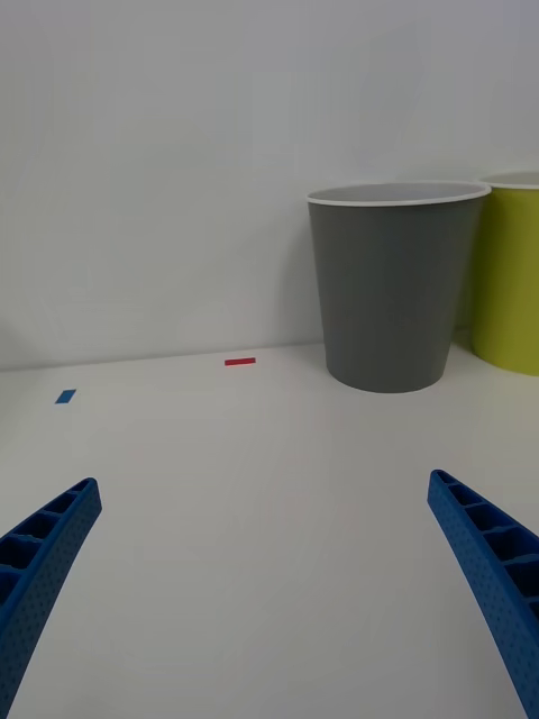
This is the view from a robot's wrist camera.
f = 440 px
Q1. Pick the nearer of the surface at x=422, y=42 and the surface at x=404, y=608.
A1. The surface at x=404, y=608

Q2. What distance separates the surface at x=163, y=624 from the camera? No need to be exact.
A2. 30 centimeters

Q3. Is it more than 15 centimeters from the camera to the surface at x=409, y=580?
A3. Yes

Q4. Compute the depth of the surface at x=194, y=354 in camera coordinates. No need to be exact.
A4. 69 centimeters

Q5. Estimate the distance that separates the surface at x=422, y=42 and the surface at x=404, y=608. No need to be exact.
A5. 62 centimeters

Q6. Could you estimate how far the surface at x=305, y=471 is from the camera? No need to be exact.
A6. 43 centimeters

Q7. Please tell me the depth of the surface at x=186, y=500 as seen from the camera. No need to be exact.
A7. 40 centimeters

